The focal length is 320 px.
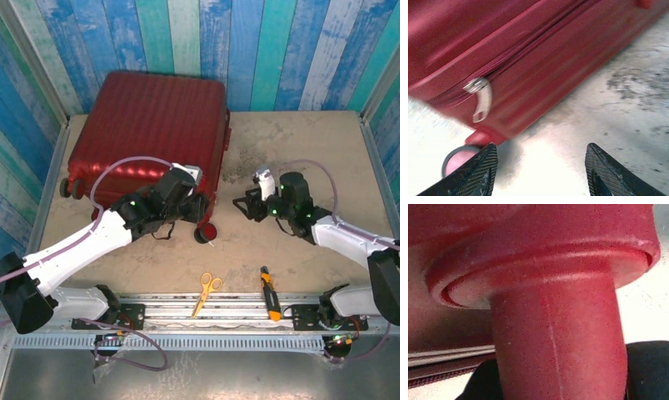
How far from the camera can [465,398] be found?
7.8cm

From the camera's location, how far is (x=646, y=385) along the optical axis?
71 millimetres

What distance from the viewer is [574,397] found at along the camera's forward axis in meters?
0.064

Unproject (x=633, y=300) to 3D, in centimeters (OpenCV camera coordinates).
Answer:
(9.5, -0.1, 31.2)

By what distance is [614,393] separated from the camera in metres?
0.066

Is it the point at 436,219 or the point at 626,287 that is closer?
the point at 436,219

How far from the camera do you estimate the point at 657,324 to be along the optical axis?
31.1cm

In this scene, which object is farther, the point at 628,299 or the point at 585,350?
the point at 628,299

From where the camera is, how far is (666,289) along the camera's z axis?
31.9cm

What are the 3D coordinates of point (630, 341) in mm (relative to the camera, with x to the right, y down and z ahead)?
(89, 39, 305)

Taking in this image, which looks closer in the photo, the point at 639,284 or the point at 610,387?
the point at 610,387

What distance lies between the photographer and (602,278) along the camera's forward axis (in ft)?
0.210

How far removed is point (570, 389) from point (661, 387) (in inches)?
0.87

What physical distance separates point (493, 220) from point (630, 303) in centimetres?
27.5

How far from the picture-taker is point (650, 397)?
0.224 feet

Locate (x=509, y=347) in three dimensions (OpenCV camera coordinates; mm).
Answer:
(-6, 9, 67)

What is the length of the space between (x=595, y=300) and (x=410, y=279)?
0.038 metres

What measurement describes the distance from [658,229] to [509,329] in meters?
0.310

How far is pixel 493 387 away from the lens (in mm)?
79
